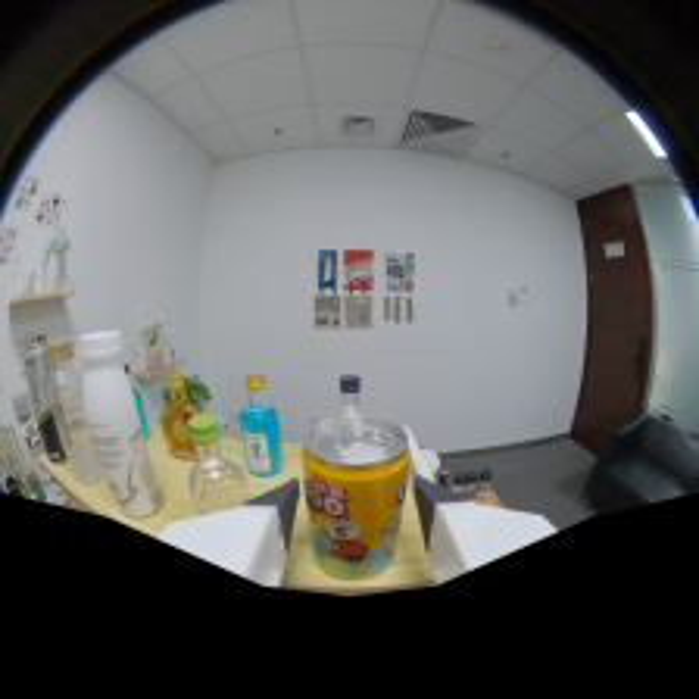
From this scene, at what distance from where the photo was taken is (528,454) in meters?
2.03

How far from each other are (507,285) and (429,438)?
1.40 metres

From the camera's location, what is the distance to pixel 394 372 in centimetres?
198.5

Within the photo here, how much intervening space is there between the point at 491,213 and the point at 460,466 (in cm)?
212.4

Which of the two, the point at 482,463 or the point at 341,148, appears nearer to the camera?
the point at 341,148

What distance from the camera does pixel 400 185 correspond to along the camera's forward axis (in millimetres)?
1780

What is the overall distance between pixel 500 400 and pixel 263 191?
2572mm

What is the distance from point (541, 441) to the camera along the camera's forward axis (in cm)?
211.2

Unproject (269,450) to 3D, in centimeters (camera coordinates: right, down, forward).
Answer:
(-7.4, 9.3, 23.5)

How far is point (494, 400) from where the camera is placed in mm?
2040

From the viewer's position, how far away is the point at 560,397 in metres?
2.06

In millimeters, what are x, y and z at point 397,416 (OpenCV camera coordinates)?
(370, 502, 2038)

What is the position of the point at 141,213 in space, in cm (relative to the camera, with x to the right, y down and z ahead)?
(-118.0, -78.4, 103.7)

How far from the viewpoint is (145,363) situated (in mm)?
1246

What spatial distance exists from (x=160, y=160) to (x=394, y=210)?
1.71 metres

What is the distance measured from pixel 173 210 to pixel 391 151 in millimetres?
1699

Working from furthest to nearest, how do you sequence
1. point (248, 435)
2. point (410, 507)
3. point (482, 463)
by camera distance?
point (482, 463)
point (248, 435)
point (410, 507)

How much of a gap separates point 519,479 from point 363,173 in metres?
2.70

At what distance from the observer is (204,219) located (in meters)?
1.78

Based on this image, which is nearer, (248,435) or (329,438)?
(329,438)

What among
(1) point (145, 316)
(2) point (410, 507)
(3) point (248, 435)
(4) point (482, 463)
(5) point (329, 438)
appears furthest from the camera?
(4) point (482, 463)

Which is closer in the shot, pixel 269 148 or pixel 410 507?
pixel 410 507

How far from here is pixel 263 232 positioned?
5.979 feet
